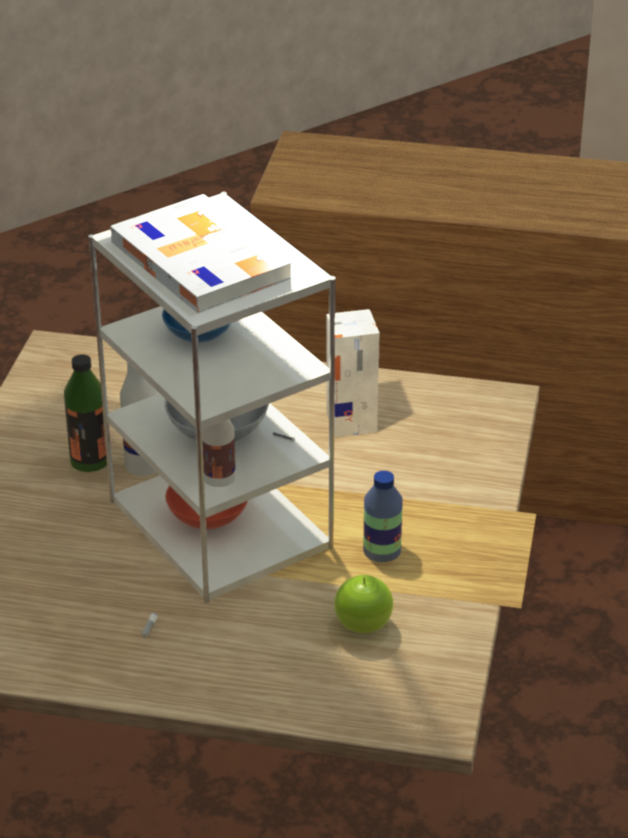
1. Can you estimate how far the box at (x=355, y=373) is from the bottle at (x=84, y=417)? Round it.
Close to 0.4 m.
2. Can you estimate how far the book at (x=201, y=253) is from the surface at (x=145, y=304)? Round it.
Close to 2.5 m.
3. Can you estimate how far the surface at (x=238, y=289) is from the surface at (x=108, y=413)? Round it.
Close to 0.4 m.
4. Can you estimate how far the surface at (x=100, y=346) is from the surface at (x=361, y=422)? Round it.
Close to 0.5 m.
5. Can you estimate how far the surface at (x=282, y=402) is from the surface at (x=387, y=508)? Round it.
Close to 0.5 m.
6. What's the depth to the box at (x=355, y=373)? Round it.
Roughly 3.0 m from the viewpoint.
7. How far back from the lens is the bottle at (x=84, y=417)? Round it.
Roughly 3.0 m from the viewpoint.
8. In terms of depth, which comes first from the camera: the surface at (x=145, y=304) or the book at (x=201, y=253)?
The nearer one is the book at (x=201, y=253).
